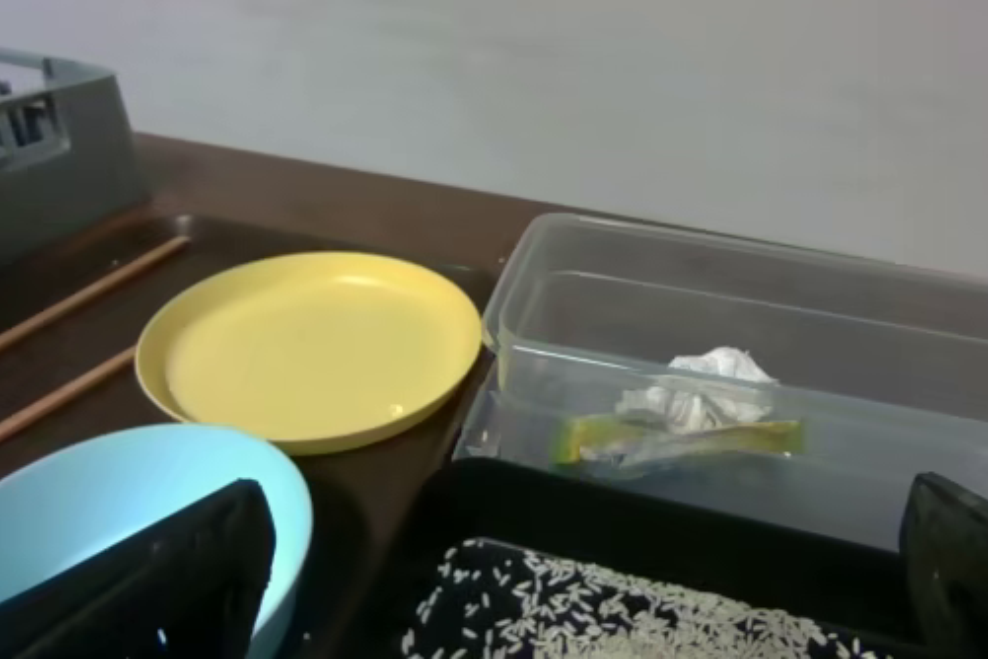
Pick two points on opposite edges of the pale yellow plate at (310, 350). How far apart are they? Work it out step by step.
True size ≈ 18.0 cm
Edges: (137, 353), (476, 353)
Apparent size = 476 − 137 = 339 px
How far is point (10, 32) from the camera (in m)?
0.63
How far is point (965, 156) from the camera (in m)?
0.54
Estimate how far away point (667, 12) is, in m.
0.52
